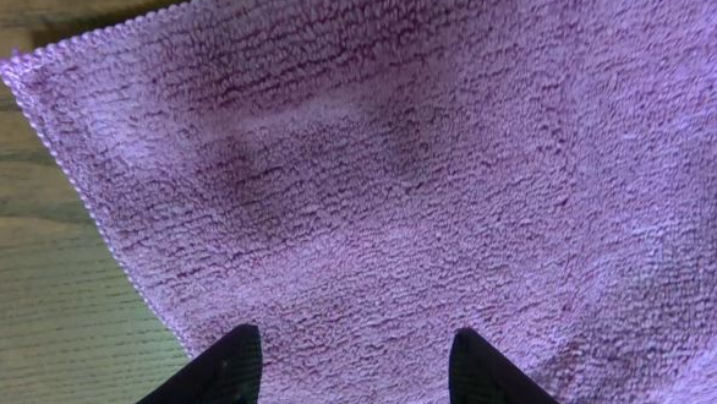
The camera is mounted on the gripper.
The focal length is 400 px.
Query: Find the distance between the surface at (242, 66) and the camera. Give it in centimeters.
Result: 11.3 centimeters
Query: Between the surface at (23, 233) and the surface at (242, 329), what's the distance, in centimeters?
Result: 9.0 centimeters
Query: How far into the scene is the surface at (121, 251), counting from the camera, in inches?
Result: 5.1 inches
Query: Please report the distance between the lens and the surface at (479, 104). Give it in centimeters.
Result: 12.6 centimeters
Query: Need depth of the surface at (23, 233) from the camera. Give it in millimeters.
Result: 123 millimeters
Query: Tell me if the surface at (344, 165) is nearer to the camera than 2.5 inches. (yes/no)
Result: no
